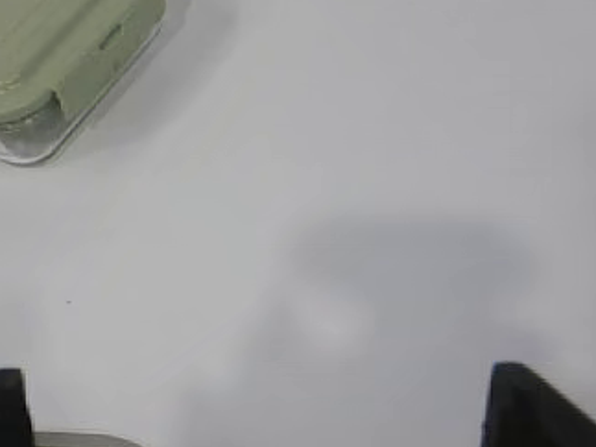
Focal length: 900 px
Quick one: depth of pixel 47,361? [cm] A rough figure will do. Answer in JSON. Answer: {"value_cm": 38}
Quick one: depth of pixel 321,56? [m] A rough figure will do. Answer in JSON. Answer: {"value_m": 0.48}
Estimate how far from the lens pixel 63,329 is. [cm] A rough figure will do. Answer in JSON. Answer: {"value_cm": 39}
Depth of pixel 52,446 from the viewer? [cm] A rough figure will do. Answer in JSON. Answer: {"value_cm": 37}
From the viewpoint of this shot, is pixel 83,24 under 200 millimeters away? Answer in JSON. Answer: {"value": false}
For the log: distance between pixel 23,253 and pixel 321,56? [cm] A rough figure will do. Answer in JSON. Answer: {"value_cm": 18}
